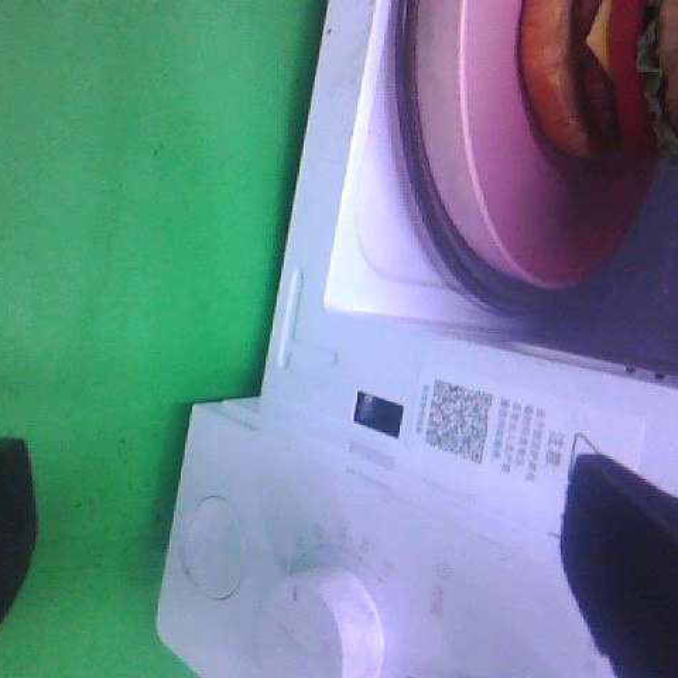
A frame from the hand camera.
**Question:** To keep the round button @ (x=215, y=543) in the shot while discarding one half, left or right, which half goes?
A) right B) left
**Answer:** A)

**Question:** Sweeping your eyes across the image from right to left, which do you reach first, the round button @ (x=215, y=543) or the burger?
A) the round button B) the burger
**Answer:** B)

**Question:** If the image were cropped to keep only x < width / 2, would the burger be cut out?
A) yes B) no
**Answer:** A)

